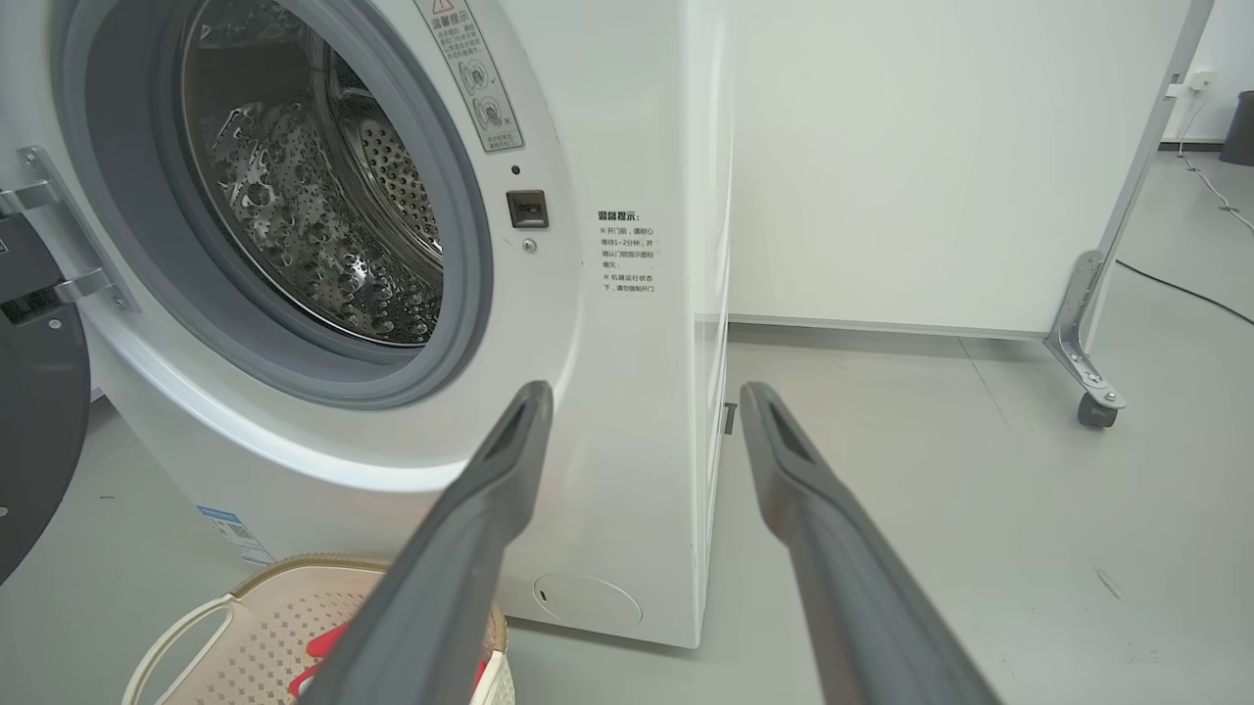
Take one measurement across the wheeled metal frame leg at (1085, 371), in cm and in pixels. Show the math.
True span ≈ 24.0 cm
Opposite edges: (1072, 273), (1093, 426)
Span in pixels = √((1093 - 1072)² + (426 - 273)²) = 154 px
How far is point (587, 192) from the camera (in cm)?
23.5
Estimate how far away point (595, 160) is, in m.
0.23
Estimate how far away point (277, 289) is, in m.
0.45
